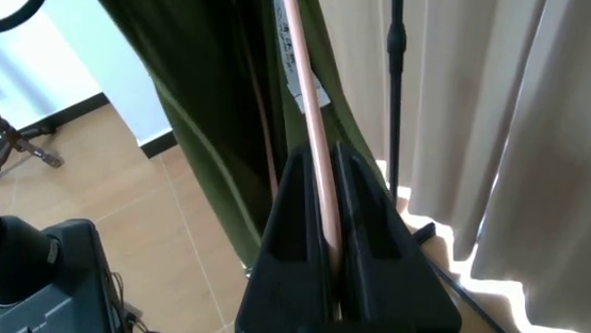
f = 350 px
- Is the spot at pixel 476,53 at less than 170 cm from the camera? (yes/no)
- Yes.
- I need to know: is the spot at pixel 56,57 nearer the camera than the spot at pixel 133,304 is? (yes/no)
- No.
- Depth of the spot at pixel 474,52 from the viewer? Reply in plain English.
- Roughly 75 cm.
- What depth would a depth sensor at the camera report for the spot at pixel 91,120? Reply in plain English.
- Approximately 247 cm.
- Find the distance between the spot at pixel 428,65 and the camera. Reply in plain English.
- Maybe 83 cm.
